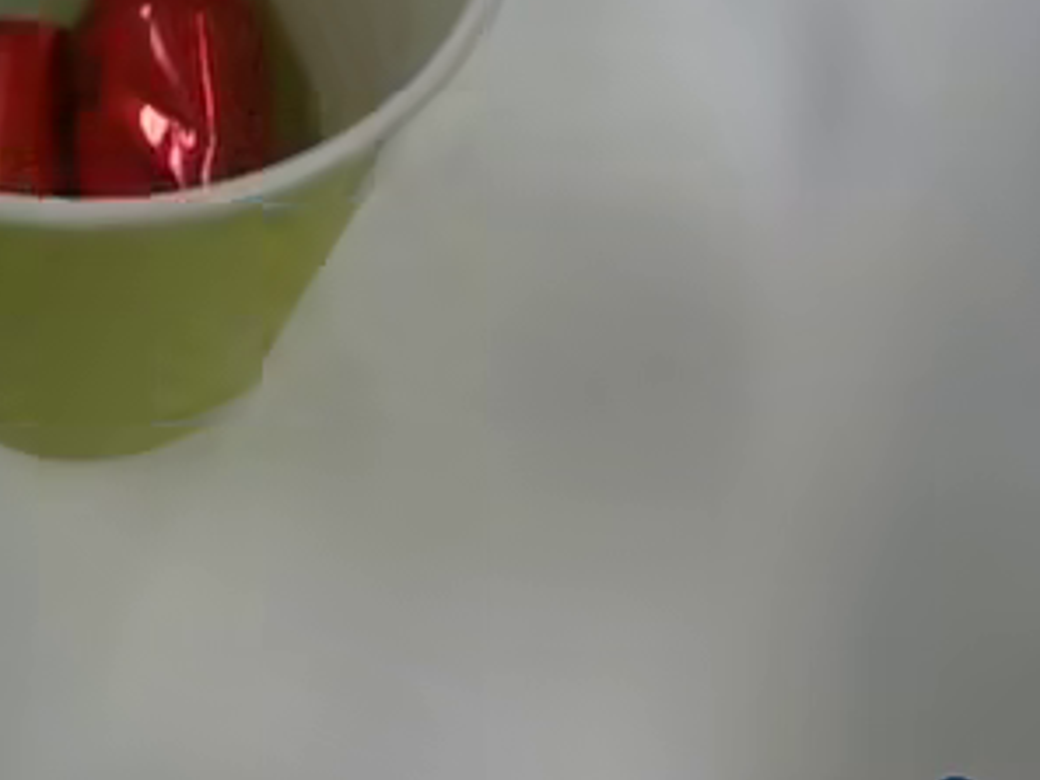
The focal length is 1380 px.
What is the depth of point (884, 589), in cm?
55.4
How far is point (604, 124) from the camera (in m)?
0.604
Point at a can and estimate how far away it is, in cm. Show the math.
Pixel: (159, 71)
Edges: (71, 77), (267, 70)
Apparent size = √((267 − 71)² + (77 − 70)²) = 196 px
Actual size ≈ 6.3 cm
Depth = focal length × actual size ÷ apparent size = 1380 × 6.3 ÷ 196 = 44.4 cm
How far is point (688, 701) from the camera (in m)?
0.520
